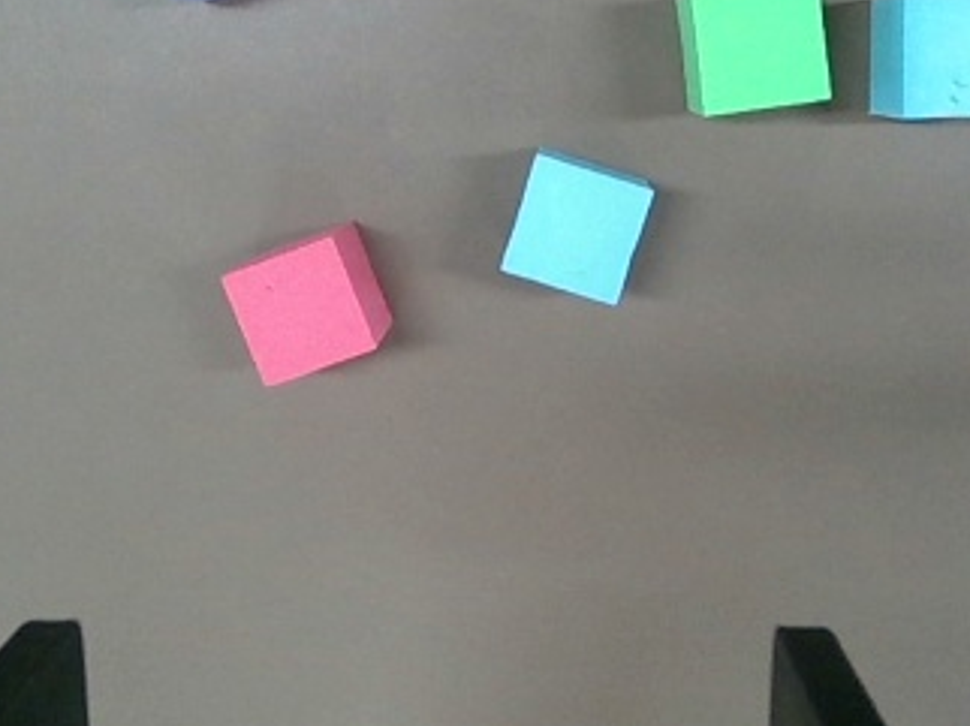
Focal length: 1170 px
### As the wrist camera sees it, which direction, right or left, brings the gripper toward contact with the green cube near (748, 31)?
right

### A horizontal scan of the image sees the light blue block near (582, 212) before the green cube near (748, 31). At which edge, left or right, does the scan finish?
right

